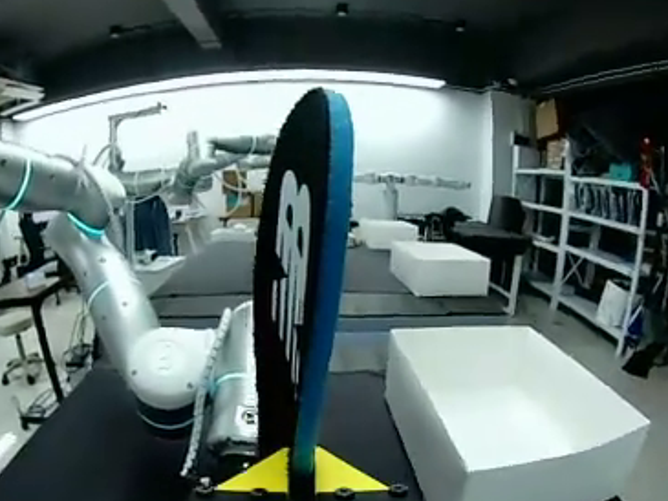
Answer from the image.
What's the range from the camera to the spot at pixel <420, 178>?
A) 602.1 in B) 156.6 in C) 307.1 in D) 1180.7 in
B
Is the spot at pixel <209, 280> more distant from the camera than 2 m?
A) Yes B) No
B
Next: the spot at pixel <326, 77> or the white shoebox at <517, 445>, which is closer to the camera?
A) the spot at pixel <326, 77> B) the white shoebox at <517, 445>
B
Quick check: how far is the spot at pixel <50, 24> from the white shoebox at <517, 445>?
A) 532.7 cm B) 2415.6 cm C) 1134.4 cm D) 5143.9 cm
A
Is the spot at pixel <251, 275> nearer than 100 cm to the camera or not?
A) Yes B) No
B
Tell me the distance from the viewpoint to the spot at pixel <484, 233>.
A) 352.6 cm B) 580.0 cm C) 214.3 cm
A
